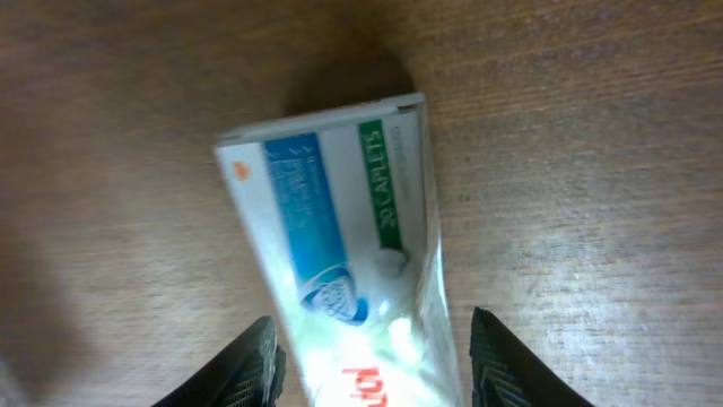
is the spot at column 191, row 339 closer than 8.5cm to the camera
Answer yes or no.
No
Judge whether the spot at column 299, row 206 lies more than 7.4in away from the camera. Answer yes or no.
No
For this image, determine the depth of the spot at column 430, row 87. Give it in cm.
The camera is 10.3cm from the spot at column 430, row 87.
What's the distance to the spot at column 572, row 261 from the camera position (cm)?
That's 11.6cm.
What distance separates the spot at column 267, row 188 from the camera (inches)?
I'd say 3.3in.
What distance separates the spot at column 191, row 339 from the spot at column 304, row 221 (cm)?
About 11.2cm apart.
